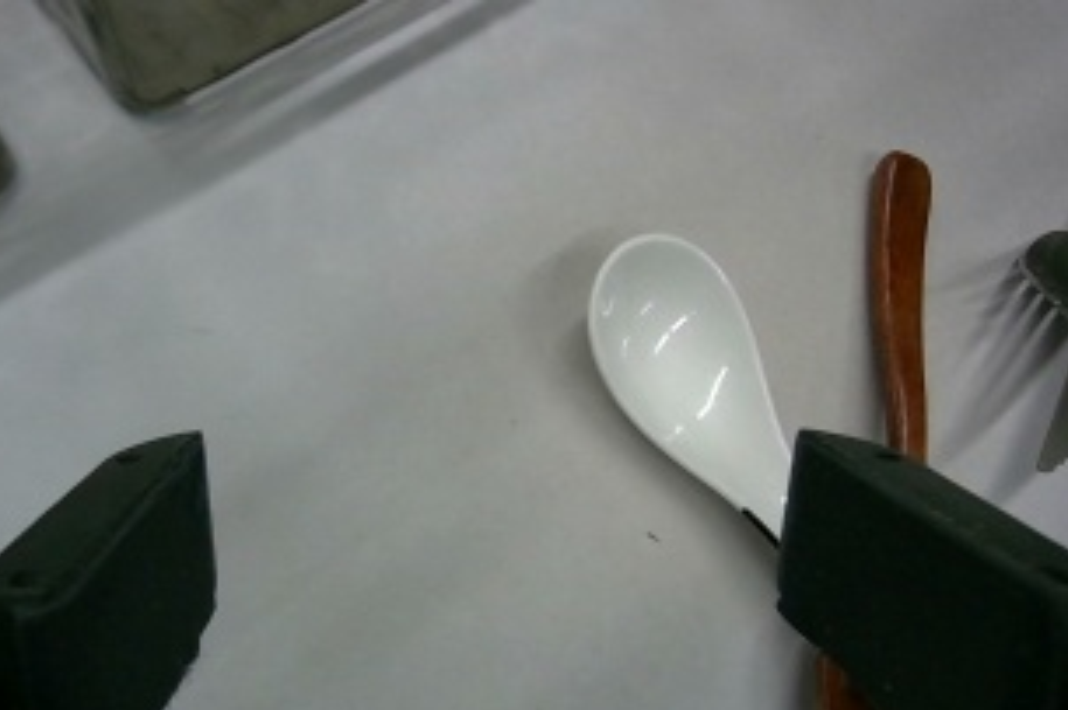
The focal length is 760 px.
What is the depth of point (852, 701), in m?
0.16
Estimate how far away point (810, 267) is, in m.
0.21
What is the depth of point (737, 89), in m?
0.22
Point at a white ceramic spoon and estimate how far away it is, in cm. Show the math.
Position in the image: (691, 375)
Edge pixels: (637, 240), (726, 498)
Span in pixels = √((726 - 637)² + (498 - 240)²) = 273 px
Real span ≈ 6.4 cm
Depth = focal length · real span / span in pixels = 760 · 6.4 / 273 = 17.8 cm
